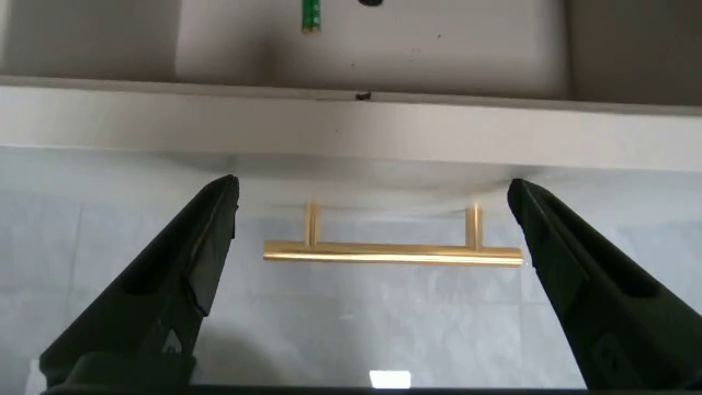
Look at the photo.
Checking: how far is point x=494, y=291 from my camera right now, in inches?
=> about 11.0 in
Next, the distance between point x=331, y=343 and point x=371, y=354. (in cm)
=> about 3.0 cm
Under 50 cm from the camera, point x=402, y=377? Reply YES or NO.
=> YES
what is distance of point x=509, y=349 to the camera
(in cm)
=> about 27.1 cm
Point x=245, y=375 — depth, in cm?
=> about 27.0 cm
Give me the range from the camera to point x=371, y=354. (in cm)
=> about 26.6 cm
